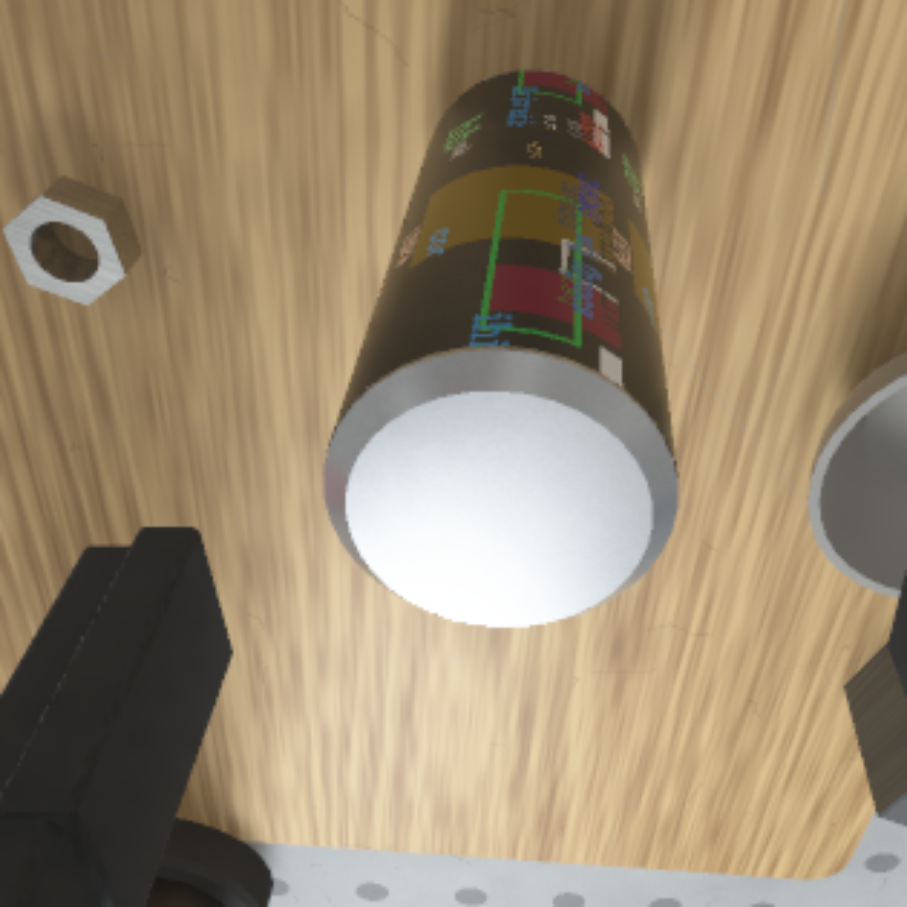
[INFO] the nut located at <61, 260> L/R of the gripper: Left
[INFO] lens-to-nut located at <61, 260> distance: 26.5 cm
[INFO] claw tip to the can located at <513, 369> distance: 3.0 cm
